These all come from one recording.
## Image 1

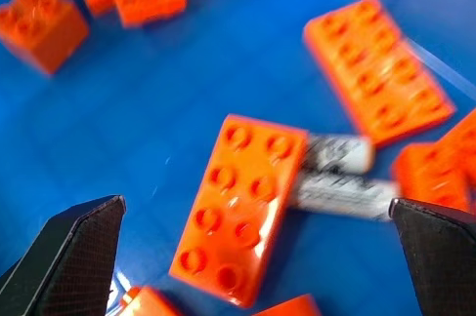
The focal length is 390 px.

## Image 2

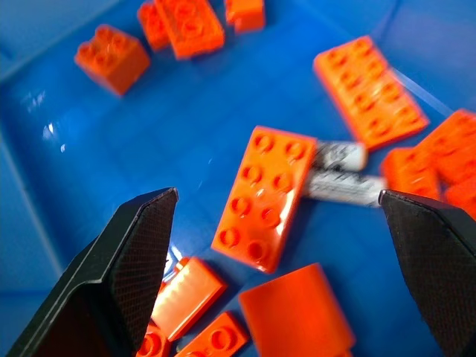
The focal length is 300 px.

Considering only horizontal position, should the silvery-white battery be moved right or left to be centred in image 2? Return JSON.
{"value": "left"}

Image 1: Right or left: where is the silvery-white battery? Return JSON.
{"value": "right"}

